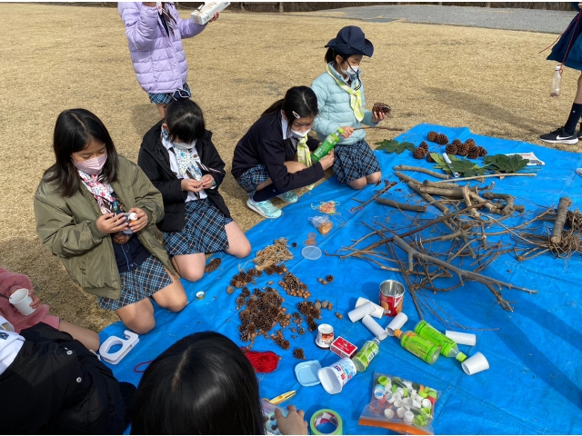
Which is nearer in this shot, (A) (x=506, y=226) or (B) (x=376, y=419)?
(B) (x=376, y=419)

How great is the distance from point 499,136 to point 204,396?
5.28 metres

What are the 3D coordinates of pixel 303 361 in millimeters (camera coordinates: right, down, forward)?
(74, 865, 2537)

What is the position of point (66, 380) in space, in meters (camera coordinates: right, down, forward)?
(-0.91, 0.66, 1.71)

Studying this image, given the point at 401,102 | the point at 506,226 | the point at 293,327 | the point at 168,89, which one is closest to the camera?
the point at 293,327

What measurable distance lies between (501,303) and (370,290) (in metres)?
0.85

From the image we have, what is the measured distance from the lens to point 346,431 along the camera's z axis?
7.01ft

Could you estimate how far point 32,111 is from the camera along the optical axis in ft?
22.6

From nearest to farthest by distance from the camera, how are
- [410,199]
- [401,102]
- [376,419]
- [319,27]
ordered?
[376,419]
[410,199]
[401,102]
[319,27]

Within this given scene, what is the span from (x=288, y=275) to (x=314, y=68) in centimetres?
687

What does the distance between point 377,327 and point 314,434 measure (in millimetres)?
797

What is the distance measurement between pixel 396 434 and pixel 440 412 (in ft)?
0.91

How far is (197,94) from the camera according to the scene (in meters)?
7.49

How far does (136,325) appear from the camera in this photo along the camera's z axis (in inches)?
109

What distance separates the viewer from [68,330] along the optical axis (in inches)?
101

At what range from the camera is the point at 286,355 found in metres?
2.57

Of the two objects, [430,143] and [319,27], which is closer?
[430,143]

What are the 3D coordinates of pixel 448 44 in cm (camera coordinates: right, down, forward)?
(398, -437, 1060)

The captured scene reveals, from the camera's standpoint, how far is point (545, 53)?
9.35m

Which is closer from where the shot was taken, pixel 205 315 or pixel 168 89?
pixel 205 315

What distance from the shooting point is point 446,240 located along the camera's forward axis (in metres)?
3.32

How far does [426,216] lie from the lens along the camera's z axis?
3.74 meters

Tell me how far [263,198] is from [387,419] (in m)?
2.39
